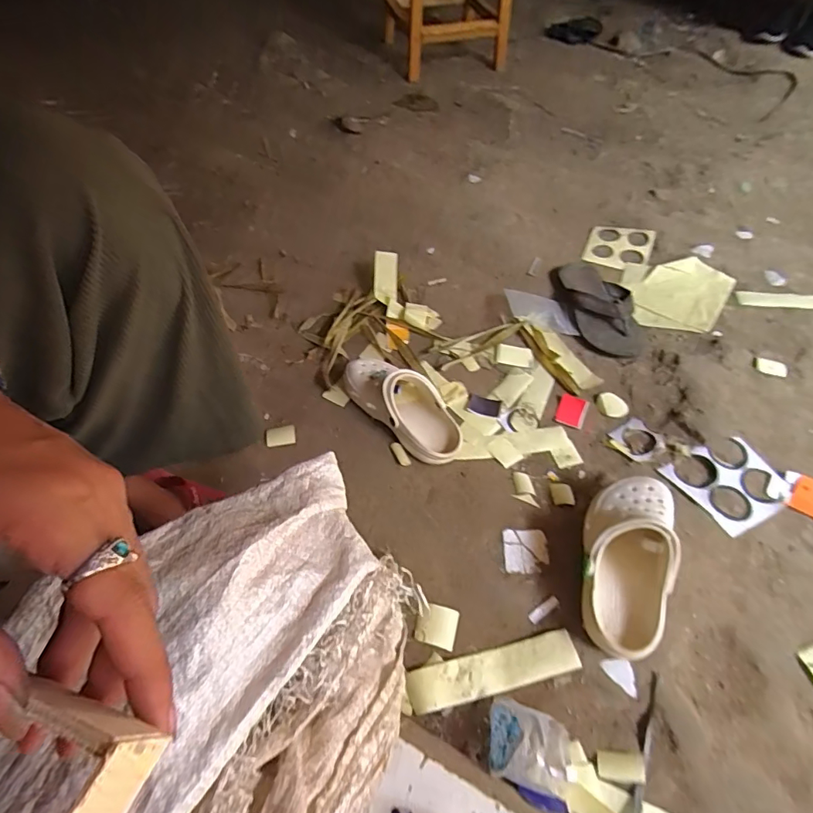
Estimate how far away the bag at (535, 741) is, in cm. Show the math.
Opposite edges: (495, 699), (560, 795)
Physical span: about 12.2 cm
Span in pixels = sqrt((560 - 495)^2 + (795 - 699)^2) = 116 px
Focal length: about 490 px
Depth = focal length * physical span / span in pixels = 490 * 12.2 / 116 = 51.5 cm
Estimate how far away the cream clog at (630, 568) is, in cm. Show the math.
Opposite edges: (634, 476), (629, 661)
Physical span: about 23.1 cm
Span in pixels = sqrt((634 - 629)^2 + (661 - 476)^2) = 185 px
Depth = focal length * physical span / span in pixels = 490 * 23.1 / 185 = 61.2 cm
